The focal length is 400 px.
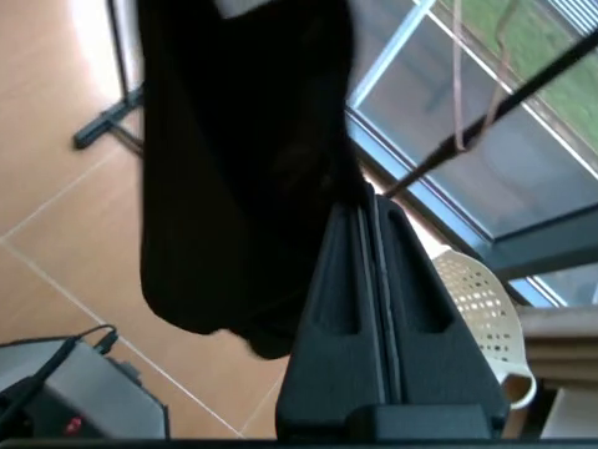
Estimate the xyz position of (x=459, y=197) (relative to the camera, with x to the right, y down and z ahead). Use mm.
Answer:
(604, -101, 1469)

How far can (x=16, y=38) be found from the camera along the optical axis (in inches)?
51.18

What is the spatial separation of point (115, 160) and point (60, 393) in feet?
2.25

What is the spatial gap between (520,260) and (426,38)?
738 millimetres

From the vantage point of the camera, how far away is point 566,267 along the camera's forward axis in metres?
1.07

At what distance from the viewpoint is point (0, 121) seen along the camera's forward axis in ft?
4.00

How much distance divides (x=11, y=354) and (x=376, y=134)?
4.059ft

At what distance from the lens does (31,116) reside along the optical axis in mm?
1245

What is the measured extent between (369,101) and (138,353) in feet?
3.56

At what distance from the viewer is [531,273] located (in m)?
1.19

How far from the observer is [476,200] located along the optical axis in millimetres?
1420

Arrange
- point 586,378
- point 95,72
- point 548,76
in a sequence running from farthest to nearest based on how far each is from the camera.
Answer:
1. point 95,72
2. point 586,378
3. point 548,76

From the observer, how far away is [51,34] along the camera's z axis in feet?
4.37

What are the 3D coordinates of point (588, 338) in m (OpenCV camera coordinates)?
(0.789, 0.311, 1.022)

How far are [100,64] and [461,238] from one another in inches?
54.51

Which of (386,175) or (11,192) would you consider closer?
(11,192)

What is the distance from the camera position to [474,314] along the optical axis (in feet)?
4.12

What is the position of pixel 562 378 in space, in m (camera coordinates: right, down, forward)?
(0.848, 0.496, 1.214)

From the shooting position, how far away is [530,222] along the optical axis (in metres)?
1.33

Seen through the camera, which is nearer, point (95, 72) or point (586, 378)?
point (586, 378)

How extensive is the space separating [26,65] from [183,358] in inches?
39.34

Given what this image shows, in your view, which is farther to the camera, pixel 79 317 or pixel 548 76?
pixel 79 317

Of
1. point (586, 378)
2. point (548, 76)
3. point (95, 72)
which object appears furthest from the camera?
point (95, 72)
